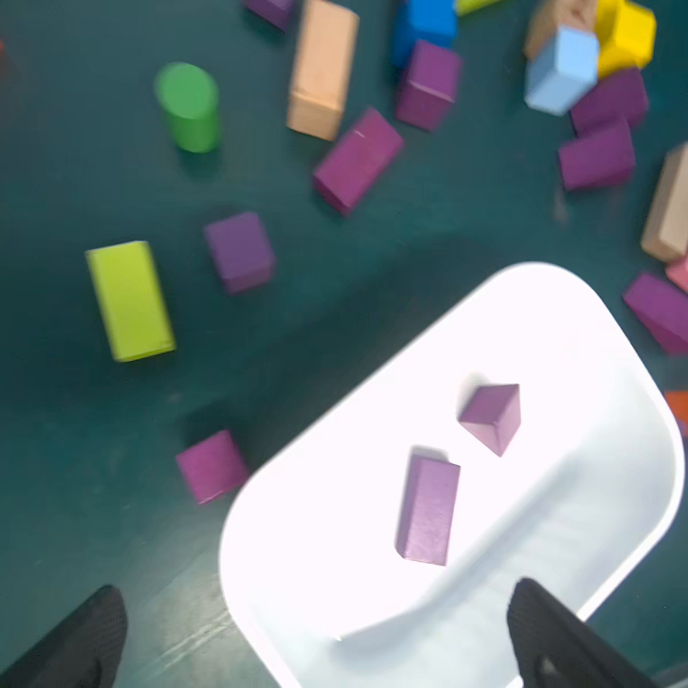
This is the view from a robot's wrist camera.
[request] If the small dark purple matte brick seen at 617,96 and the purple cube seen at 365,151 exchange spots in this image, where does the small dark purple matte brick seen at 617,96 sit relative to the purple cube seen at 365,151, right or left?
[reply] left
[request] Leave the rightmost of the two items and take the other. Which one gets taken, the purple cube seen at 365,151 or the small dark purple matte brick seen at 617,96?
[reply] the purple cube
